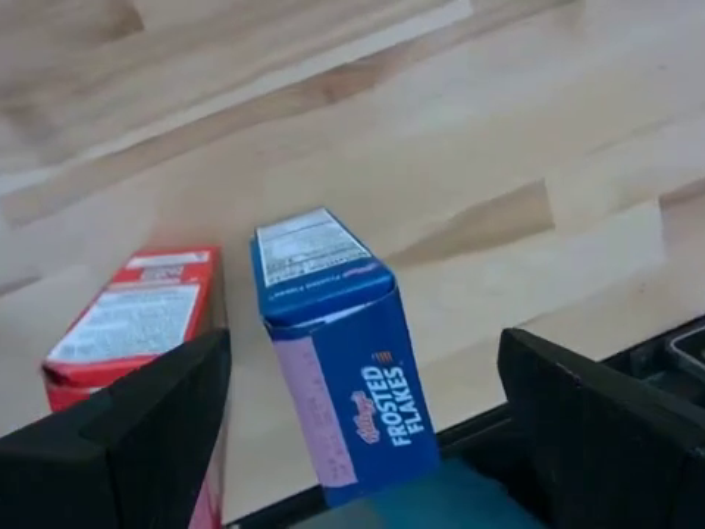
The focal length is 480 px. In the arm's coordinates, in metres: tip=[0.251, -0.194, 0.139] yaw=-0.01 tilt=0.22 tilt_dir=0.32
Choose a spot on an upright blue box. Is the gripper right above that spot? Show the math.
Upright blue box: pixel (332, 346)
Spot straight below the gripper: (344, 310)
Offset right in the image ≈ -0.004 m
Offset up in the image ≈ -0.010 m
Image right, in the arm's axes = (cos(yaw), sin(yaw)) = (cos(-0.01), sin(-0.01)) = (1.000, -0.010)
Image up, in the arm's axes = (-sin(yaw), cos(yaw)) = (0.010, 1.000)
Move = offset right × image right + offset up × image up = -0.004 × (1.000, -0.010) + (-0.010) × (0.010, 1.000) = (-0.004, -0.010) m
Goal = tip + move = (0.251, -0.194) + (-0.004, -0.010) = (0.247, -0.204) m
Length of the move = √((-0.004)² + (-0.010)²) = 0.011 m
Lined up (within 0.02 m)? 0.011 < 0.02, so yes
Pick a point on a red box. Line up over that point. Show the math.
Red box: pixel (134, 318)
Spot straight below the gripper: (344, 310)
Offset right in the image ≈ -0.064 m
Offset up in the image ≈ -0.012 m
Image right, in the arm's axes = (cos(yaw), sin(yaw)) = (cos(-0.01), sin(-0.01)) = (1.000, -0.010)
Image up, in the arm's axes = (-sin(yaw), cos(yaw)) = (0.010, 1.000)
Move = offset right × image right + offset up × image up = -0.064 × (1.000, -0.010) + (-0.012) × (0.010, 1.000) = (-0.064, -0.011) m
Goal = tip + move = (0.251, -0.194) + (-0.064, -0.011) = (0.187, -0.205) m
Length of the move = √((-0.064)² + (-0.011)²) = 0.065 m
Lined up before moving (within 0.02 m)? 0.065 ≥ 0.02, so no
